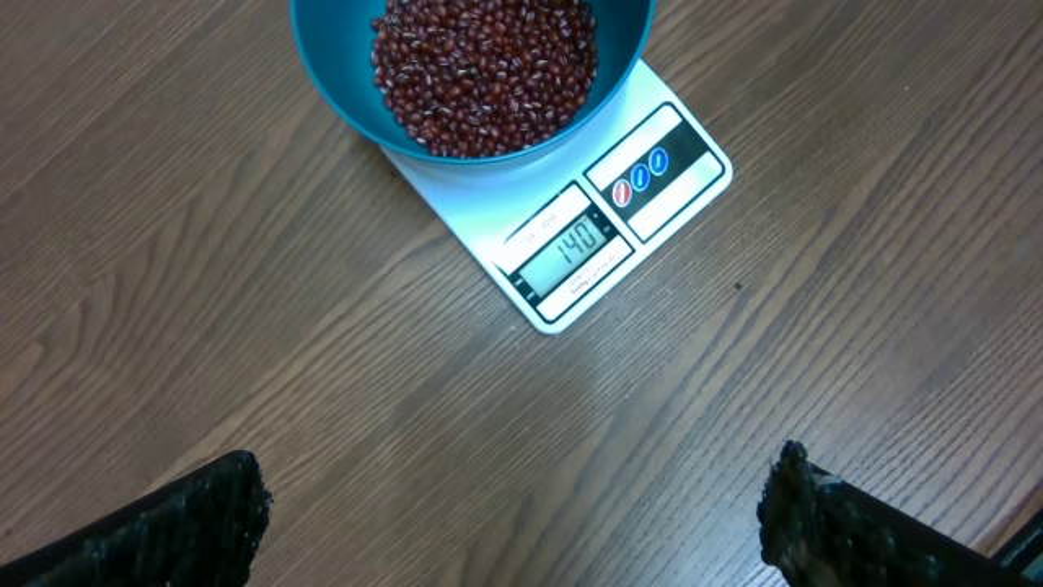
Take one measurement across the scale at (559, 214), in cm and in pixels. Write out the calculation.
Real size ≈ 15.4 cm
Opposite edges: (466, 249), (663, 80)
Size in pixels = √((663 − 466)² + (249 − 80)²) = 260 px
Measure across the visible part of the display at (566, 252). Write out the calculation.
Real size ≈ 5.2 cm
Opposite edges: (530, 284), (597, 227)
Size in pixels = √((597 − 530)² + (284 − 227)²) = 88 px
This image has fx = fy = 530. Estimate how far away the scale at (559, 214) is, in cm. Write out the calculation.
Distance = focal length × real size / size in pixels = 530 × 15.4 / 260 = 31.4 cm
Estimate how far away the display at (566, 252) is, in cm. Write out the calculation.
Distance = focal length × real size / size in pixels = 530 × 5.2 / 88 = 31.3 cm
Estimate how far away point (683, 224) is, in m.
0.314
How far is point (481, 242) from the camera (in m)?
0.313
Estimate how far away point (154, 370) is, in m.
0.338
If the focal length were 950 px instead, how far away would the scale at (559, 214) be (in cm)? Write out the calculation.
Distance = focal length × real size / size in pixels = 950 × 15.4 / 260 = 56.3 cm
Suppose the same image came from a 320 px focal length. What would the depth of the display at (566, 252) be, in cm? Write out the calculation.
Distance = focal length × real size / size in pixels = 320 × 5.2 / 88 = 18.9 cm
